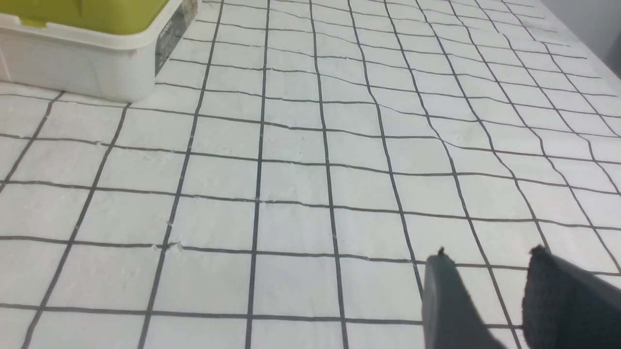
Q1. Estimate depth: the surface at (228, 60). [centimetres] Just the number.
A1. 45.7

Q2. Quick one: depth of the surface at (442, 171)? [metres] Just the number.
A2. 0.371

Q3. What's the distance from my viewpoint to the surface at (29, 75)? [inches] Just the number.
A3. 14.3

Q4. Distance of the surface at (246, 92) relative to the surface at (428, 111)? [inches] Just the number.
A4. 7.1

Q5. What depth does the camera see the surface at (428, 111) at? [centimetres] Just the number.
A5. 44.3

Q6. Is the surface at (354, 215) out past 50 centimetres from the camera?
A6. No

